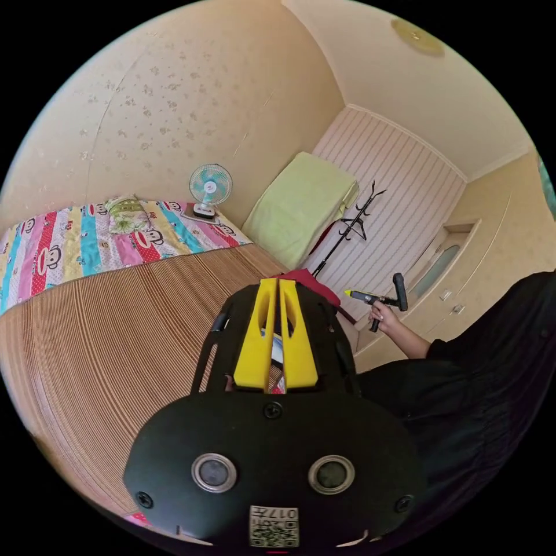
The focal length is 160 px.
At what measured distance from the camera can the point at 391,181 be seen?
1.81 m

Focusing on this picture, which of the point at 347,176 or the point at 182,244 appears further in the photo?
the point at 347,176

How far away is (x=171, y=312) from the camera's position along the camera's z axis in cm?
59.3

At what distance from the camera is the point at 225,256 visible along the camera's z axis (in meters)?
1.08

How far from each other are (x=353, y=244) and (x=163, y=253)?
2451 millimetres

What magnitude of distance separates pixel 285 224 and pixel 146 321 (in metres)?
2.05

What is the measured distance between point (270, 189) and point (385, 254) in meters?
1.99

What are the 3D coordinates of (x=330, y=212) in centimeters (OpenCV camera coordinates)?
(67.3, -97.0, 204.9)

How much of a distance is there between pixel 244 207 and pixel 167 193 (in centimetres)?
108.2

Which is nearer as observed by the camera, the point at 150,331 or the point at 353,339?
the point at 150,331

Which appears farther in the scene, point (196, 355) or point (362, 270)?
point (362, 270)

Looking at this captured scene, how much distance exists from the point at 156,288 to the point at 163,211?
34.91 inches

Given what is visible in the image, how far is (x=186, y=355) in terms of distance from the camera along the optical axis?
505mm

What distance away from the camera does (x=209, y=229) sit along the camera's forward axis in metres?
1.25

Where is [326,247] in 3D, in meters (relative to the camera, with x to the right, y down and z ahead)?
(0.710, -0.587, 2.501)

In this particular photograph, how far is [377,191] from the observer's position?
6.431 feet

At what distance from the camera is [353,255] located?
2436 mm

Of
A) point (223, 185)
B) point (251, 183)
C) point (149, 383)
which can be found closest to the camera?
point (149, 383)

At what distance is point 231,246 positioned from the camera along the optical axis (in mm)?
1233

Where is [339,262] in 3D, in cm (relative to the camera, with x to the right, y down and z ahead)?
(94.0, -34.8, 256.3)

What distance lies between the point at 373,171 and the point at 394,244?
1163 mm

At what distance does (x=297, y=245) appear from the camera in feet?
7.33

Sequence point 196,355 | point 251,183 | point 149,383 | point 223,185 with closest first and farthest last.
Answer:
point 149,383, point 196,355, point 223,185, point 251,183
